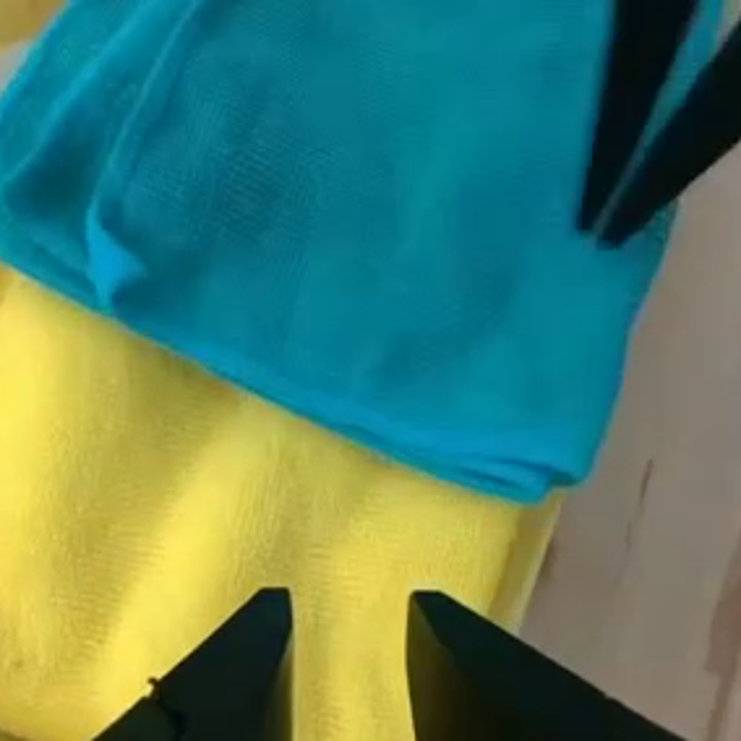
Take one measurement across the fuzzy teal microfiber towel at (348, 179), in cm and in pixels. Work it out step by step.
Actual size ≈ 13.9 cm
Edge pixels: (19, 70), (648, 280)
Size in pixels = sqrt((648 - 19)^2 + (280 - 70)^2) = 663 px
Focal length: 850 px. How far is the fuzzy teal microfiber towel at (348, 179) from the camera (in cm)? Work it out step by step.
Distance from the camera = focal length * actual size / size in pixels = 850 * 13.9 / 663 = 17.8 cm
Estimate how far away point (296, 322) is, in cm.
17.4
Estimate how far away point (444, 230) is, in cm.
18.2
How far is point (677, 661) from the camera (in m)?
0.25
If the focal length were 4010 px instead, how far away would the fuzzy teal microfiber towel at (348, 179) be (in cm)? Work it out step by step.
Distance from the camera = focal length * actual size / size in pixels = 4010 * 13.9 / 663 = 84.1 cm
